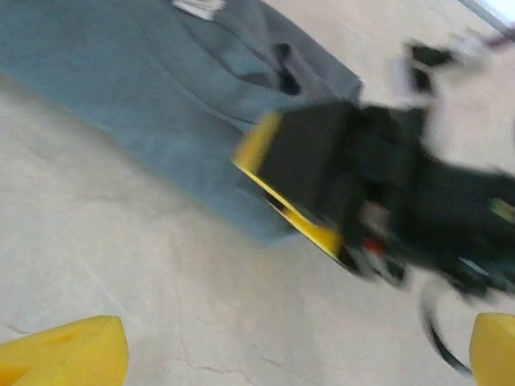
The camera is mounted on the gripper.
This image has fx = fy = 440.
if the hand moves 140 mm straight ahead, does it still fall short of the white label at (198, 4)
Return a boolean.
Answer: True
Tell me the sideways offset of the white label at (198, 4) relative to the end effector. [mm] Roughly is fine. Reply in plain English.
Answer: Best guess: 60 mm left.
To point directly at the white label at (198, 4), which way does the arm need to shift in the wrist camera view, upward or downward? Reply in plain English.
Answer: Up, in the camera frame.
